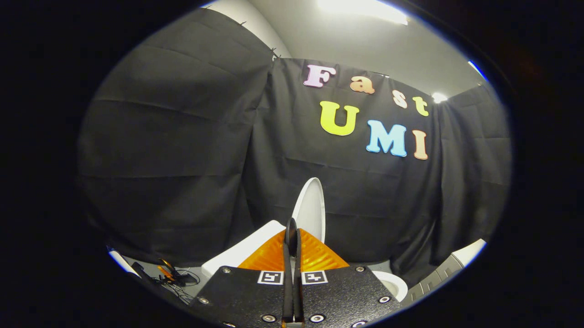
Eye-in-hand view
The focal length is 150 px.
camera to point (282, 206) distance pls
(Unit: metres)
0.951 m
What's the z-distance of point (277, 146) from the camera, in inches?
39.5 in
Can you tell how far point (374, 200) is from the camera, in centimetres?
94.3 cm
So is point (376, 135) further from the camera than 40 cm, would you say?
Yep
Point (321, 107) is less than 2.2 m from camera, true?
Yep
